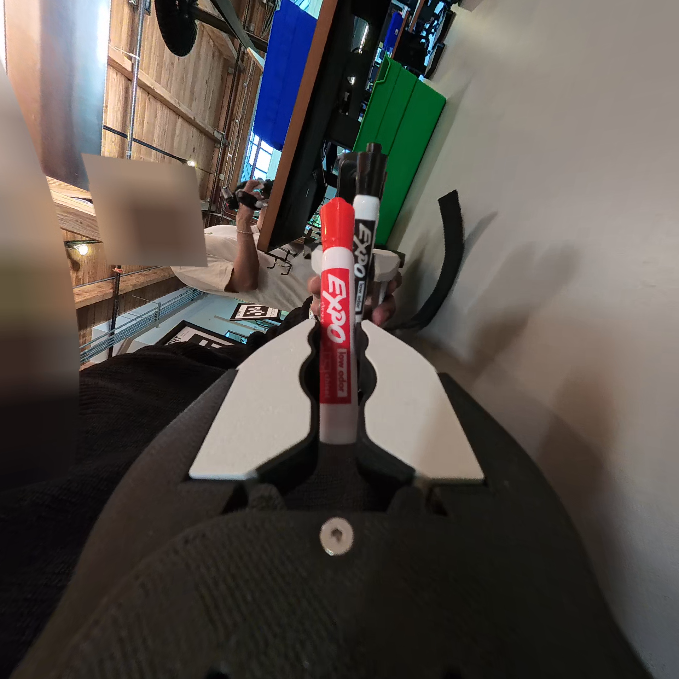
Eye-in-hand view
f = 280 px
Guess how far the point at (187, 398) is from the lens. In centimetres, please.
It's about 34.0 centimetres away.
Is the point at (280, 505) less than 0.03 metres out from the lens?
No.
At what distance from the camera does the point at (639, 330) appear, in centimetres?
9.0 centimetres from the camera.
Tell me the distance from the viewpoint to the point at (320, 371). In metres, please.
0.133 metres or so.
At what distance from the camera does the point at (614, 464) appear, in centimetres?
Somewhere near 8.5 centimetres.
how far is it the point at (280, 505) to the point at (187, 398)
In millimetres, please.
They're about 332 millimetres apart.
